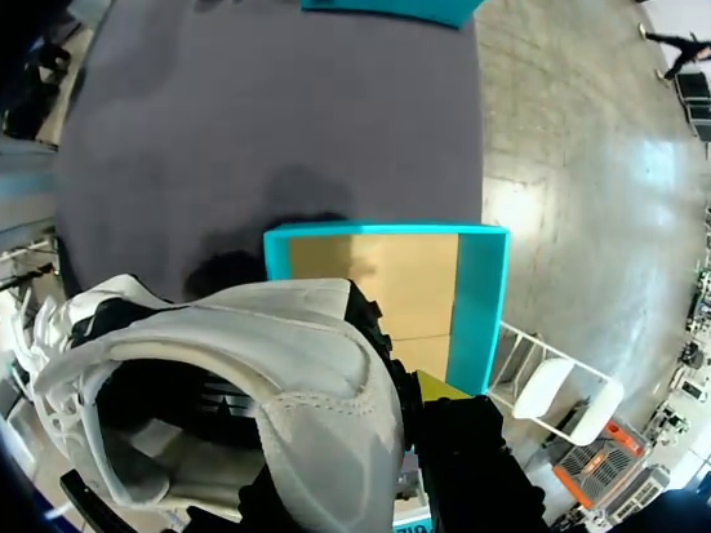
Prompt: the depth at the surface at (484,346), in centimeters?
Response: 36.9 centimeters

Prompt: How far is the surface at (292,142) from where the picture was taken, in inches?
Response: 15.3 inches

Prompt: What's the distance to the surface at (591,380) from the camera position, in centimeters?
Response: 191.2 centimeters

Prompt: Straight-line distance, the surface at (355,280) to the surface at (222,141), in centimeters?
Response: 32.4 centimeters

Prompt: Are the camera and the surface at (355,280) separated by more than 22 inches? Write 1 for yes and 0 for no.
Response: 0

